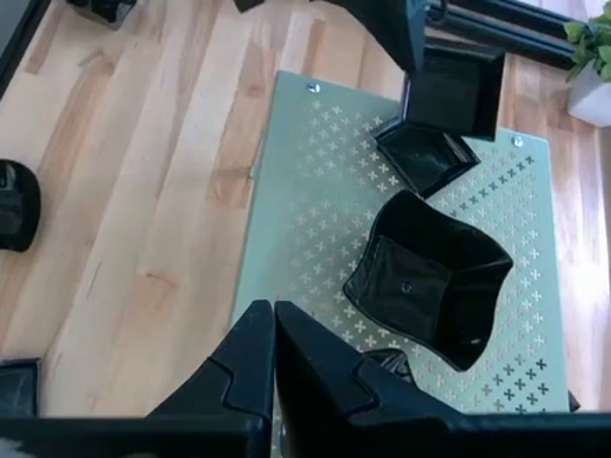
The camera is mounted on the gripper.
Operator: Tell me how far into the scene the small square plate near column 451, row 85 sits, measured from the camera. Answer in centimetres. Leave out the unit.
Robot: 29.3
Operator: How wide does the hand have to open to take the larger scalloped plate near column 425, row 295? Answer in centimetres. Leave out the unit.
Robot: 8.4
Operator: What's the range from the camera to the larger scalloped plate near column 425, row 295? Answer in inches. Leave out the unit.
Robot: 11.8
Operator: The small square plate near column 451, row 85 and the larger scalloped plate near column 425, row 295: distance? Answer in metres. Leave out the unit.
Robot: 0.138
